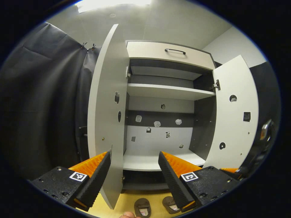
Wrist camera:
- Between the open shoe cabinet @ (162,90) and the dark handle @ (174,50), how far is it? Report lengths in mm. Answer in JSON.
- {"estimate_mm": 283}
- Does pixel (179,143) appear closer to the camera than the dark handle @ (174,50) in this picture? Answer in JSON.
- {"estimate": false}
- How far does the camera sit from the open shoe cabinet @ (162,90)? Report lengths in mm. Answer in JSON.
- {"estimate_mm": 461}
